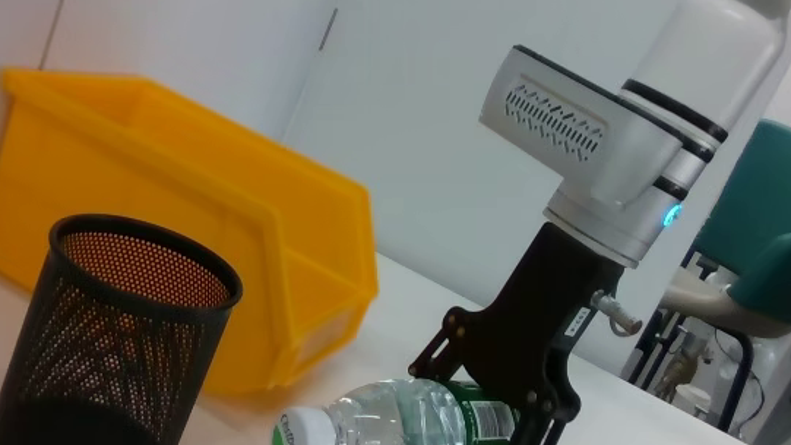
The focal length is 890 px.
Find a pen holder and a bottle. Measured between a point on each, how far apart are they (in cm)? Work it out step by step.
Pen holder: at (108, 366), depth: about 35.0 cm
Bottle: at (394, 438), depth: about 44.3 cm
Difference in the image plane: about 12.7 cm
Depth difference = 44.3 - 35.0 = 9.3 cm
Total distance = sqrt(difference in the image plane^2 + depth difference^2) = sqrt(12.7^2 + 9.3^2) = 15.7 cm
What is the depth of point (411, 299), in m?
0.788
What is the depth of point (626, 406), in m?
0.748
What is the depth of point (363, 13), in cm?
88.3
